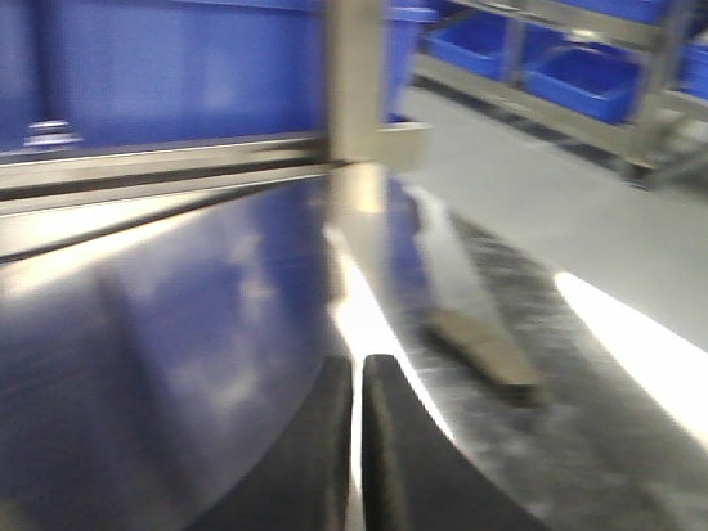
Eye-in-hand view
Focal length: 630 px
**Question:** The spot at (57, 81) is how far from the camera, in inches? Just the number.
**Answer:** 25.1

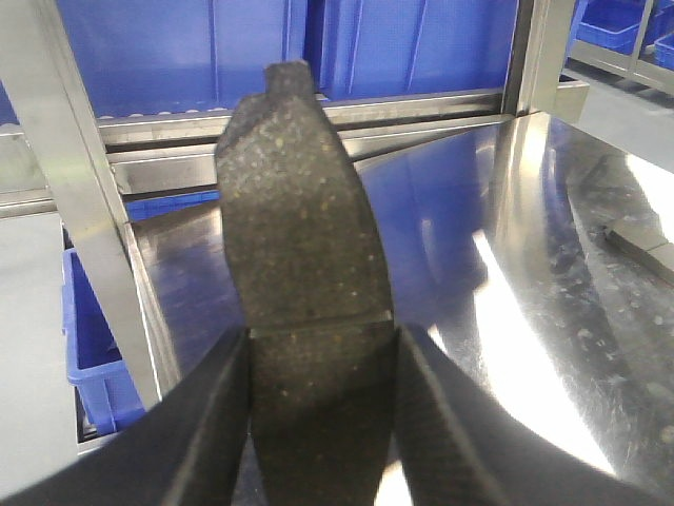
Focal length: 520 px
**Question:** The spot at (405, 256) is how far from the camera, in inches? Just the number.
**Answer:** 20.3

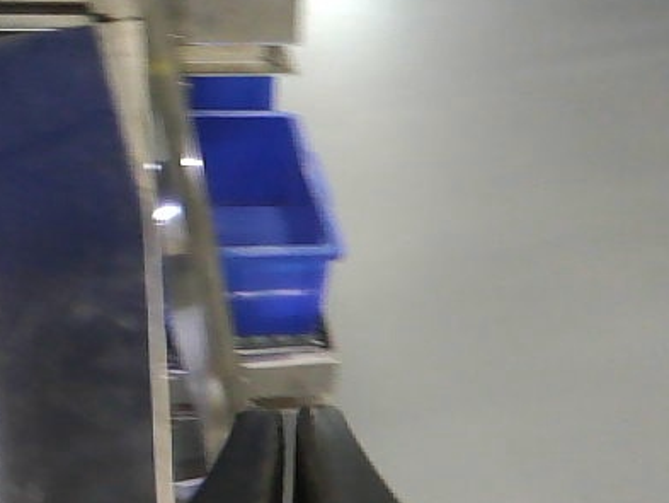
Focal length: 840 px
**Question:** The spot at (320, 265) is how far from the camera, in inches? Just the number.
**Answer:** 41.0

